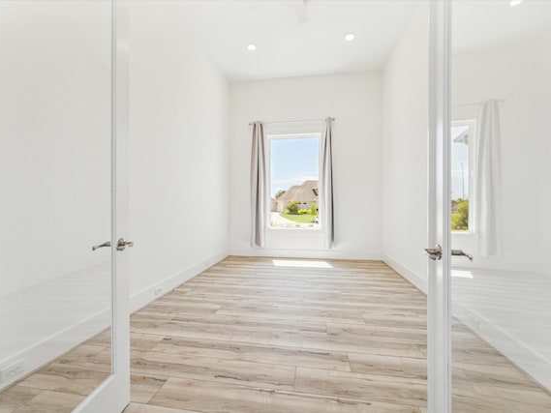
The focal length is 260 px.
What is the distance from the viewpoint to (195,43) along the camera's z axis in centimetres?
355

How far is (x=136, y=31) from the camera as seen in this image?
2334mm

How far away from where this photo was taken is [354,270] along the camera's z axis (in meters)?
3.92

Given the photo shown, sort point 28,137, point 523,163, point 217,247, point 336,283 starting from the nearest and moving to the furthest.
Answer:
point 523,163, point 28,137, point 336,283, point 217,247

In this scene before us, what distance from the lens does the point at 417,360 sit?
162 cm

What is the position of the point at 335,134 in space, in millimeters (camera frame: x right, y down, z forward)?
(1087, -1302, 4711)

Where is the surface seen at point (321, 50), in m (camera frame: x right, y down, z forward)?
(0.69, -2.38, 3.96)

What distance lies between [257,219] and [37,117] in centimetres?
383

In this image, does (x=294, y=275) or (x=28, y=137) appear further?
(x=294, y=275)

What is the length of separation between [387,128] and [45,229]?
4437 millimetres

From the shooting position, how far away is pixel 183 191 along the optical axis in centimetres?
323

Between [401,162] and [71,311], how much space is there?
148 inches

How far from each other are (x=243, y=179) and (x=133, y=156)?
9.05 ft

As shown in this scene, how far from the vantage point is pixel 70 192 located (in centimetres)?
111

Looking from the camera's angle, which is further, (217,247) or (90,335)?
(217,247)

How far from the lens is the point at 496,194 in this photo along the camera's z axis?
32.9 inches

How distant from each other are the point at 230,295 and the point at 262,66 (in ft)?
12.2

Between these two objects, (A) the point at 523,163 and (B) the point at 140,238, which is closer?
(A) the point at 523,163

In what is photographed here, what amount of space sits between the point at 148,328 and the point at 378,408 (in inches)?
66.2

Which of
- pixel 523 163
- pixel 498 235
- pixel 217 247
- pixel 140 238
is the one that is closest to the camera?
pixel 523 163

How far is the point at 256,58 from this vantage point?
4164 mm

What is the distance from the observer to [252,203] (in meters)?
4.82

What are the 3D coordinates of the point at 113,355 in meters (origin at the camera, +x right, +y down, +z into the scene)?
(-0.73, 0.67, 1.15)
